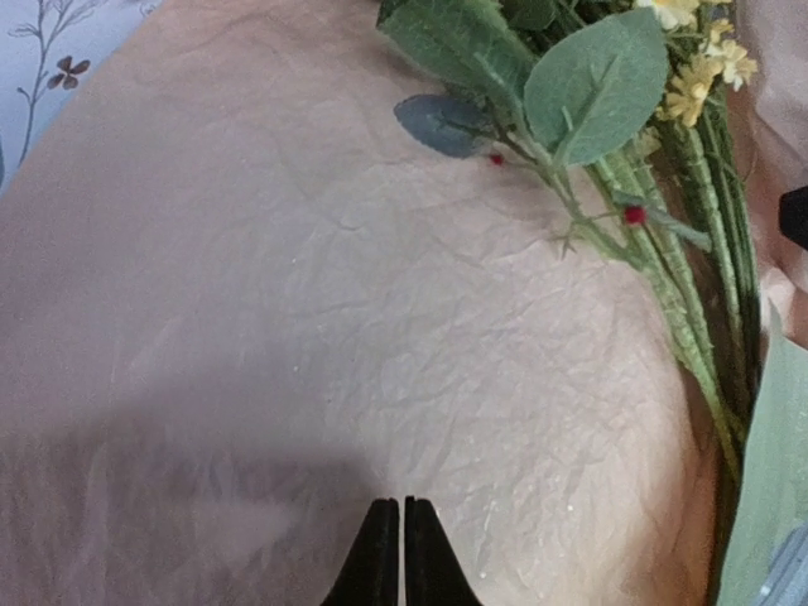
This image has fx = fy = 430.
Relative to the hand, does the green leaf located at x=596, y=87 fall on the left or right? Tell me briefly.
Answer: Right, I think.
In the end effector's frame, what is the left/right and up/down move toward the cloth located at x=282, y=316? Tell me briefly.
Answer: Just 2.9 centimeters to the left and 3.9 centimeters up.
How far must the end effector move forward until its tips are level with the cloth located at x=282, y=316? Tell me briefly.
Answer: Around 2.8 centimeters forward.
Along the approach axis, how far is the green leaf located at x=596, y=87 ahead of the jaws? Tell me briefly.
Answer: About 2.5 centimeters along the axis.
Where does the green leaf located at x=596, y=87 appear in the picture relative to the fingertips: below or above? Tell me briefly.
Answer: The green leaf located at x=596, y=87 appears above the fingertips in the picture.
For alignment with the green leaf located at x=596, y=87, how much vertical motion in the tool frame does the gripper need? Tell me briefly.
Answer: 9.4 centimeters up in the wrist view.
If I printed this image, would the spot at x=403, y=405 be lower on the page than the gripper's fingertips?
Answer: No.
